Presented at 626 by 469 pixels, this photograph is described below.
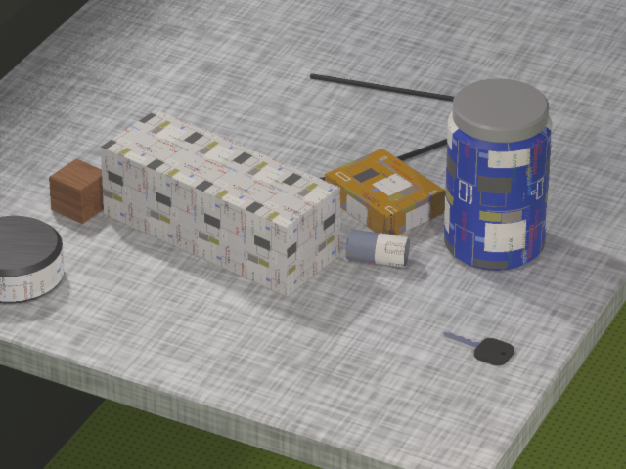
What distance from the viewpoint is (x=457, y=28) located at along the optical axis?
266.0 centimetres

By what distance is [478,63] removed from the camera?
260.8 cm

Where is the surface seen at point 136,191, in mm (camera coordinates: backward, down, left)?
(-2362, -37, 150)

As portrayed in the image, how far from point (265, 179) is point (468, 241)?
0.580 ft

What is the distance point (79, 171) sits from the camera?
239.5cm

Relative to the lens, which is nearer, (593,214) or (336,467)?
(336,467)

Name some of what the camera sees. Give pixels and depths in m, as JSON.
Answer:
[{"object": "key", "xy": [485, 349], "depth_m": 2.243}, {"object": "jar", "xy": [497, 174], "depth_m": 2.275}]

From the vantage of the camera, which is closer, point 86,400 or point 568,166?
point 568,166

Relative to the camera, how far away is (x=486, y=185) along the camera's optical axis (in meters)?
2.28

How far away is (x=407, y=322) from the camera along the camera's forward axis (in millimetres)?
2278

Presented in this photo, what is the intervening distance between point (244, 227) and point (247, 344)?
105mm

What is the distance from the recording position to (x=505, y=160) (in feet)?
7.44

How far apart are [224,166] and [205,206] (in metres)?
0.04

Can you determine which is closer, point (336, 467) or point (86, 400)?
point (336, 467)

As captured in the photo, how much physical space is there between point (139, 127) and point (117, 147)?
0.04 metres

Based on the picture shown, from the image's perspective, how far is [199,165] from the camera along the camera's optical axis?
2.34 meters

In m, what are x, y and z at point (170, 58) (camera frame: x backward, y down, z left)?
(-2.616, -0.166, 0.134)

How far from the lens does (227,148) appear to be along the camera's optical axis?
7.747 ft
